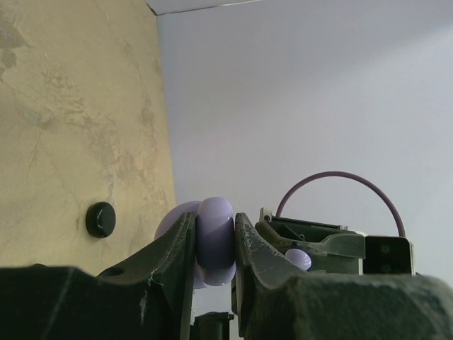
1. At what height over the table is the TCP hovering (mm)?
198 mm
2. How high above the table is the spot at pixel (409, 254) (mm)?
357 mm
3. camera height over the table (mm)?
220 mm
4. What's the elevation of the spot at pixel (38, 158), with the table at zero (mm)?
0 mm
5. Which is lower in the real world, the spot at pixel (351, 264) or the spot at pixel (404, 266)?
the spot at pixel (351, 264)
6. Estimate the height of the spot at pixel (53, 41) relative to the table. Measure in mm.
0 mm
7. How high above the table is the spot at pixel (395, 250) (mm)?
348 mm
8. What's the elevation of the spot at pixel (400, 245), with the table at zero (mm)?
352 mm
